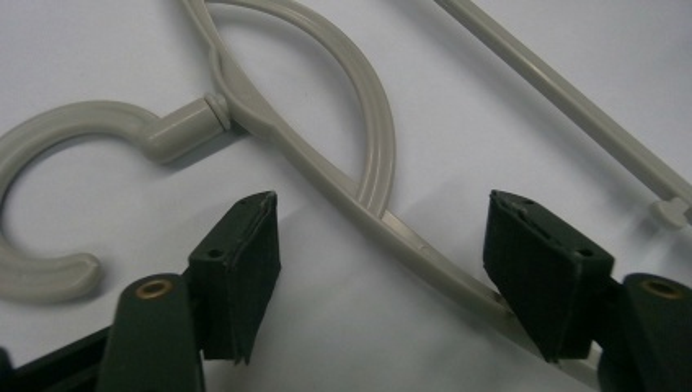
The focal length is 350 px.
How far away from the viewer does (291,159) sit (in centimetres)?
11.5

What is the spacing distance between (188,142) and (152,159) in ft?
0.04

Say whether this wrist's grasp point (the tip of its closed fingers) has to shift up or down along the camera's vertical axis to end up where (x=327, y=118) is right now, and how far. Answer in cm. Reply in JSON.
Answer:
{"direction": "up", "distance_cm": 3.4}

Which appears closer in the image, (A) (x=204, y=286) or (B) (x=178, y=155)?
(A) (x=204, y=286)

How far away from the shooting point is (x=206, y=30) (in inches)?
5.32

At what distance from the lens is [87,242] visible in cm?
9.9

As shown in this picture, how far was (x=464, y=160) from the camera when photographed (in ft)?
0.40

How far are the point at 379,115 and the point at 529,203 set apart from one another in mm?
60

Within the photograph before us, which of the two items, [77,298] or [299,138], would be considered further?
[299,138]

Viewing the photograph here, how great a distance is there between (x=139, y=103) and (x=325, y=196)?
0.07 metres

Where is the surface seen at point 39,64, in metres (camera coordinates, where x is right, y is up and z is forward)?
(-0.109, 0.047, 0.126)

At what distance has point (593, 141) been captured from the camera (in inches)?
5.20

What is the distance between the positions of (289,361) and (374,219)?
0.148 feet

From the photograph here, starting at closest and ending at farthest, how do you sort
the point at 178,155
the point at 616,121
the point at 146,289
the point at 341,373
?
the point at 146,289 < the point at 341,373 < the point at 178,155 < the point at 616,121

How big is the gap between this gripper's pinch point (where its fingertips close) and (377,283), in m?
0.02

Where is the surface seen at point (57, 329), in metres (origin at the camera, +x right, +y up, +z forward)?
(-0.072, -0.034, 0.088)

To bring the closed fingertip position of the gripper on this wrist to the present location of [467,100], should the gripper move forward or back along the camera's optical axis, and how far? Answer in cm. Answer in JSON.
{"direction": "forward", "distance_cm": 2.4}

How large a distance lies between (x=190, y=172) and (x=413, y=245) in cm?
7.3

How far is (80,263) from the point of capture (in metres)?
0.10

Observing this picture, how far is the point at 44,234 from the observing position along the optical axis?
0.324ft

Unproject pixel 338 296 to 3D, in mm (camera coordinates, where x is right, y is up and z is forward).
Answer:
(-2, -28, 98)

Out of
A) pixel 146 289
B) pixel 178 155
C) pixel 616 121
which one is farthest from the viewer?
pixel 616 121

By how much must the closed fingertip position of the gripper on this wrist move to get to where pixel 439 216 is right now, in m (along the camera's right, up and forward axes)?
(0.020, 0.000, 0.000)

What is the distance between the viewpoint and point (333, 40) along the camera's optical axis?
0.14 metres

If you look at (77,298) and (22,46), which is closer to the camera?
(77,298)

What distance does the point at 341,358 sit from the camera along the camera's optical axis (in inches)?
3.59
